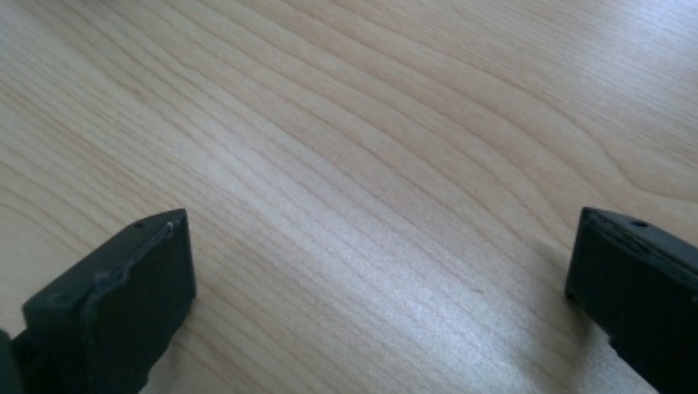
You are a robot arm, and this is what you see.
the spot at pixel 153,85 z distance from camera (millimetres): 133
more remote of the spot at pixel 213,281 and the spot at pixel 587,80: spot at pixel 587,80
d(the spot at pixel 153,85, the spot at pixel 322,83) (millimetres): 58
depth of the spot at pixel 322,83 (millimetres): 132
farther from viewpoint the spot at pixel 209,247 vs the spot at pixel 53,303: spot at pixel 209,247
the spot at pixel 574,376 z distance from camera (millimetres): 90
